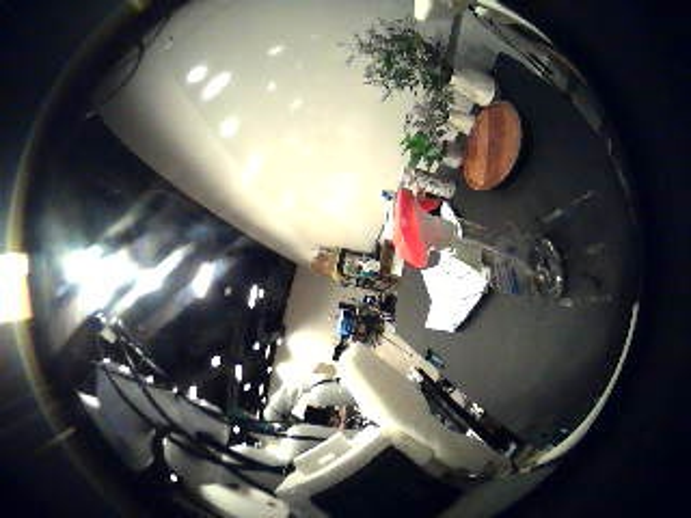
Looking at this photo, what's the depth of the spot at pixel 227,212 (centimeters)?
232 centimeters.
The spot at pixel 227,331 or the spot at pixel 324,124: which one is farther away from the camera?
The spot at pixel 227,331.
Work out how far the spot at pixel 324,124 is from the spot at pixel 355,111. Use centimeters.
19 centimeters.
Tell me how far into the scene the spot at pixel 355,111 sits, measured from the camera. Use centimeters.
63 centimeters.
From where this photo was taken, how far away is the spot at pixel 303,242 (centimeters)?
291 centimeters.
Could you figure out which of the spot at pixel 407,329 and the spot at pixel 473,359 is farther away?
The spot at pixel 407,329.
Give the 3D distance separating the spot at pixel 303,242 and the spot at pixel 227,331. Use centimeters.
282 centimeters.
